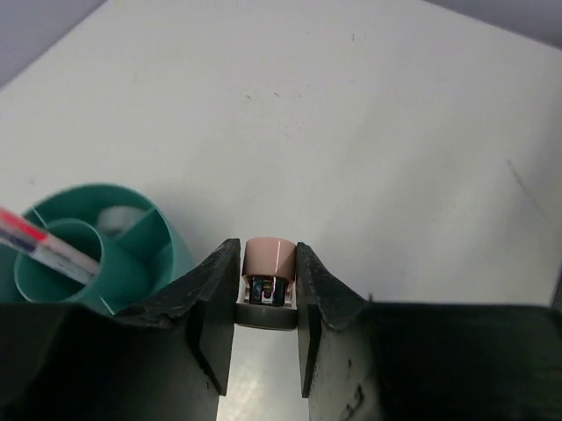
> What's the distance to the spot at pixel x=198, y=257 from the camera position (m)?
0.360m
> How far into the scene is the spot at pixel x=125, y=23, counting from the camera (m)?
0.505m
> Find the distance between the spot at pixel x=179, y=139 and the spot at pixel x=350, y=243. (in m)
0.239m
